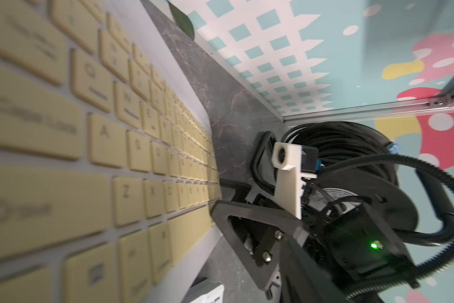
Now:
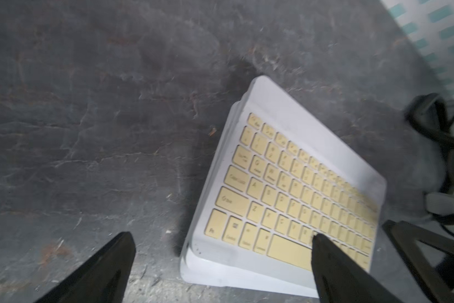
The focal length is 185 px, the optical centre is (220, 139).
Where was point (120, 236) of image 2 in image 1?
moved
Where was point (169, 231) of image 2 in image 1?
out of view
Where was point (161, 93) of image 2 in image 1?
out of view
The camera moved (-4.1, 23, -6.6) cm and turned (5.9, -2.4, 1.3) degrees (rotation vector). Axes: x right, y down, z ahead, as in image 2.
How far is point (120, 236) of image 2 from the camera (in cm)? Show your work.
In image 1: it moved, so can't triangulate
Depth ≈ 9.2 cm
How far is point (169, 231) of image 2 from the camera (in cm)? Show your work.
In image 1: out of view, so can't triangulate
Depth ≈ 16.6 cm
